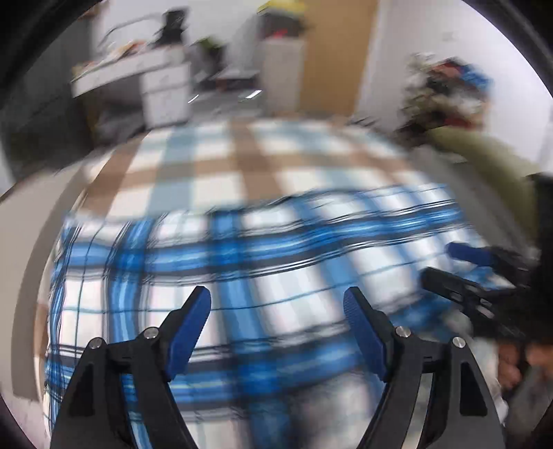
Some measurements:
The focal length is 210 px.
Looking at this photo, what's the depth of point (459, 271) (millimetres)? About 192 mm.
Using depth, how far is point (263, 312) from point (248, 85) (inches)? The distance is about 53.0 in.
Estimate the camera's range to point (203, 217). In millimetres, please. I'd estimate 201 mm.
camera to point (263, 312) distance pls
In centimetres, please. I'd estimate 15.3 cm.
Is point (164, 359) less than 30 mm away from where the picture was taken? No
